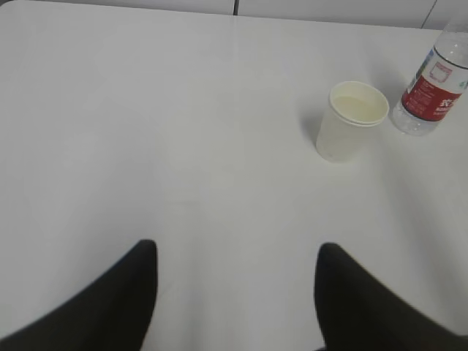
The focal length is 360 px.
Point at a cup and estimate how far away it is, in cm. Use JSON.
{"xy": [358, 107], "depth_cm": 41.2}
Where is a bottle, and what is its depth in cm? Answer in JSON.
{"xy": [439, 82], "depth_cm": 42.7}
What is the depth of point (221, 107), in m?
0.510
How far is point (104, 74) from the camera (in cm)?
52.6
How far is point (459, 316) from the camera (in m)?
0.349
